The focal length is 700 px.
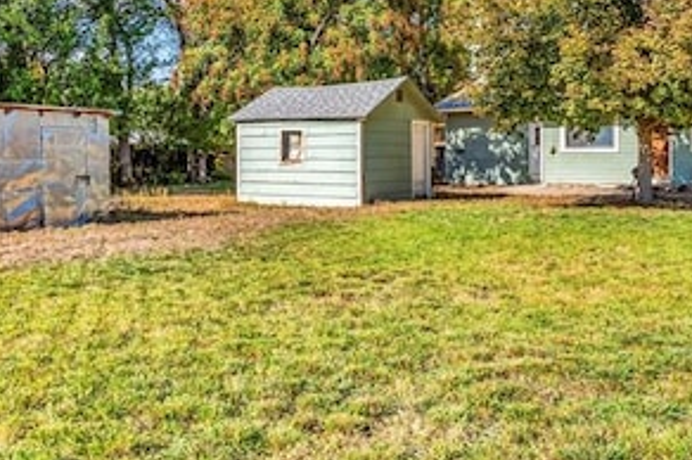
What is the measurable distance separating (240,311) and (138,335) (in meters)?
0.88

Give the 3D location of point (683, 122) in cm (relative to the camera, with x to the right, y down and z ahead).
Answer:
(616, -196, 1201)

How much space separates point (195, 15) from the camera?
2264cm

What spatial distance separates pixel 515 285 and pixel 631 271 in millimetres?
1409

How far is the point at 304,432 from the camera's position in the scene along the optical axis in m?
3.53

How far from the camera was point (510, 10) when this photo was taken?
40.1ft

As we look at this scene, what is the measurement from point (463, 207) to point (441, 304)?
7765 mm

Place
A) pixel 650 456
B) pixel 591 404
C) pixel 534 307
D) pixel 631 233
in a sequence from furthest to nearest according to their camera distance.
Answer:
pixel 631 233 > pixel 534 307 > pixel 591 404 > pixel 650 456

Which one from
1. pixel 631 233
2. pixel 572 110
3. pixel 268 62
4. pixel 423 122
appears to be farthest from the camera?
pixel 268 62

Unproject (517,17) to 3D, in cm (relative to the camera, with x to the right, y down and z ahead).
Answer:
(316, -390, 1226)

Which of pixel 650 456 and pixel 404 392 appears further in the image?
pixel 404 392

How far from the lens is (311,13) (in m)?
21.9

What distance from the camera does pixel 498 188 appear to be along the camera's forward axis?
19159 mm

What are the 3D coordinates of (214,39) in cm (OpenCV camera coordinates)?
(-405, -606, 2222)

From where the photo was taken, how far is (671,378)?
3.98m

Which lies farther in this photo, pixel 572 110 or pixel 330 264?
pixel 572 110

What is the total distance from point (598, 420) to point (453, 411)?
72cm

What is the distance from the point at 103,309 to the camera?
6.15 metres

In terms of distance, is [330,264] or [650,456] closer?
[650,456]

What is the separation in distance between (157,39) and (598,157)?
47.2 feet

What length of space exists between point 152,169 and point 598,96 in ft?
51.7

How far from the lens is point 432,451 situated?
323 cm

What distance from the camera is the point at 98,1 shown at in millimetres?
20103
